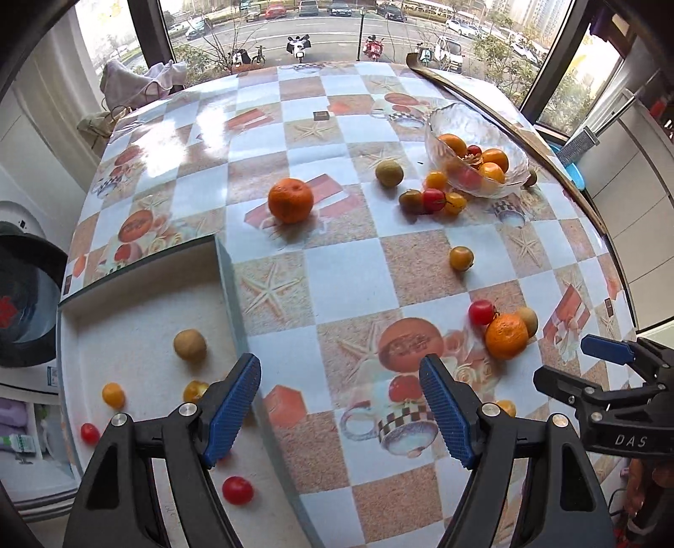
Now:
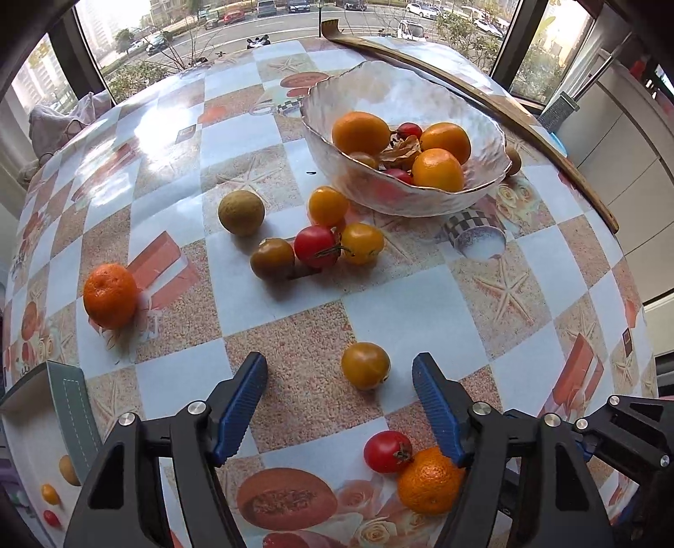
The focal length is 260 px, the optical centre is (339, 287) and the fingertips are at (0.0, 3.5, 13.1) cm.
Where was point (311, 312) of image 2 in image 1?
[429, 232]
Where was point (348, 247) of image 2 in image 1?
[450, 201]
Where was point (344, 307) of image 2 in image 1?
[446, 232]
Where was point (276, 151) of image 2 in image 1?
[396, 145]
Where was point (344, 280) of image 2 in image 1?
[445, 220]
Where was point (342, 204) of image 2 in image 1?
[444, 181]
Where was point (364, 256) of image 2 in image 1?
[458, 208]
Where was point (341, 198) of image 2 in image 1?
[443, 178]
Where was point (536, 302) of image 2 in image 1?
[542, 256]
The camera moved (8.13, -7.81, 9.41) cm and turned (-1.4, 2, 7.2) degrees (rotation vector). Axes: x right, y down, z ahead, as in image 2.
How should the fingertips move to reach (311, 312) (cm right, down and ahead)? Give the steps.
In image 1: (429, 232)
Lens distortion: small
With the camera's turn undone = (429, 232) rotated by (1.4, -2, -7.2) degrees = (412, 216)
Shift in x = 412 - 311 = 101 px
Pixels from centre = 412 - 339 = 73 px
Depth = (focal length * move right - pixels from centre * move ahead) / shift = (260 * 8.13 - 73 * 9.41) / 101 = (2113.8 - 686.93) / 101 = 1426.87 / 101 = 14.1 cm
Right of the camera = (x - centre x) * depth / focal length = (311 - 339) * 14.1 / 260 = -1.5 cm
Down from the camera = (y - centre y) * depth / focal length = (312 - 287) * 14.1 / 260 = 1.4 cm
Offset = (right, down, depth) - fingertips = (-1.5, 1.4, 14.1) - (0.0, 3.5, 13.1) = (-1.5, -2.1, 1.0) cm
Is that point where the fingertips would close? no
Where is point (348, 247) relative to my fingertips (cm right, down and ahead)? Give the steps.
In image 1: (450, 201)
Lens distortion: too large to triangulate
Estimated depth: about 12.7 cm
Right of the camera = (x - centre x) * depth / focal length = (348 - 339) * 12.7 / 260 = 0.4 cm
Down from the camera = (y - centre y) * depth / focal length = (247 - 287) * 12.7 / 260 = -2.0 cm
Offset = (right, down, depth) - fingertips = (0.4, -2.0, 12.7) - (0.0, 3.5, 13.1) = (0.4, -5.5, -0.4) cm
Is that point where the fingertips would close? no
